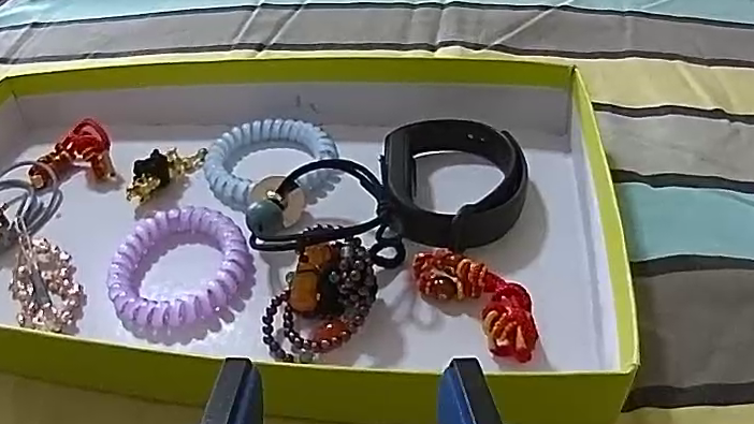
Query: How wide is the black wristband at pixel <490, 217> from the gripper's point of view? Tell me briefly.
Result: Edge to edge, the black wristband at pixel <490, 217> spans 2.0 inches.
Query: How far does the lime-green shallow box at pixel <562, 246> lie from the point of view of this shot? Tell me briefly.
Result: The z-distance from the camera to the lime-green shallow box at pixel <562, 246> is 8.8 inches.
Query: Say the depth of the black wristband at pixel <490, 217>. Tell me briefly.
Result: From the viewpoint of this photo, the black wristband at pixel <490, 217> is 8.6 inches away.
